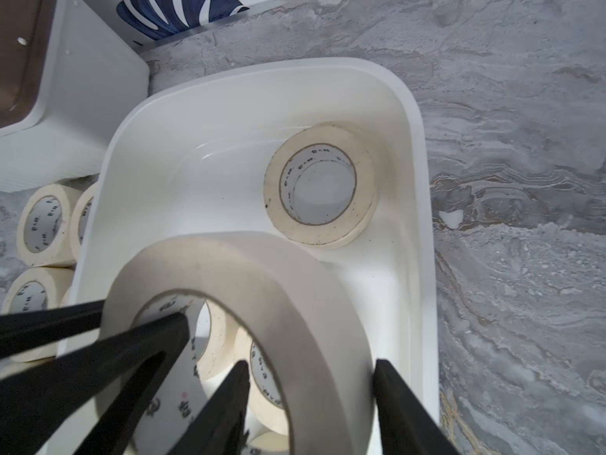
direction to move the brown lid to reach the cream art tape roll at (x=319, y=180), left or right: right
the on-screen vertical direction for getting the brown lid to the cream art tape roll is down
